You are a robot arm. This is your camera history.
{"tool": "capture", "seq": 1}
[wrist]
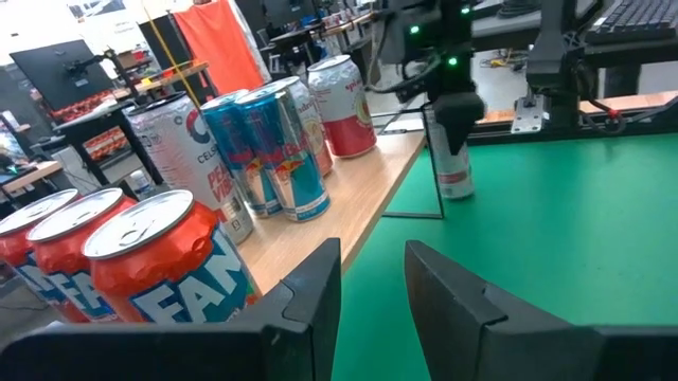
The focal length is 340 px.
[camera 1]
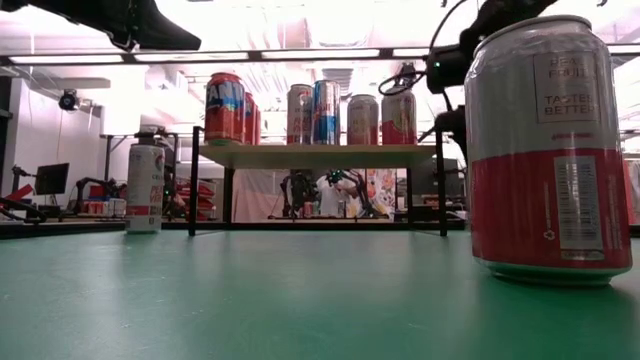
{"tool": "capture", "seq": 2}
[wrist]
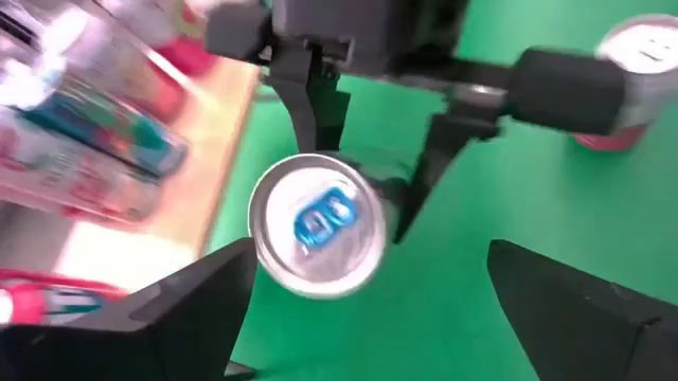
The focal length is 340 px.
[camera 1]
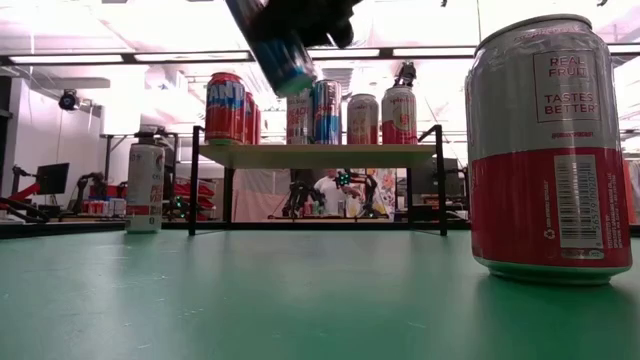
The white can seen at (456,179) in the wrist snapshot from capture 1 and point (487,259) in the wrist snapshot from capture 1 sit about 15.2 cm from each other.
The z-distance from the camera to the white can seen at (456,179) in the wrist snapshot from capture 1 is 54.5 cm.
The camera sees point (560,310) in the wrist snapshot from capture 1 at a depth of 35.0 cm.
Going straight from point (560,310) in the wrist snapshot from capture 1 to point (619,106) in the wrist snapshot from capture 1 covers 51.2 cm.
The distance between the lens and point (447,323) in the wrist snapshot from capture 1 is 7.3 cm.
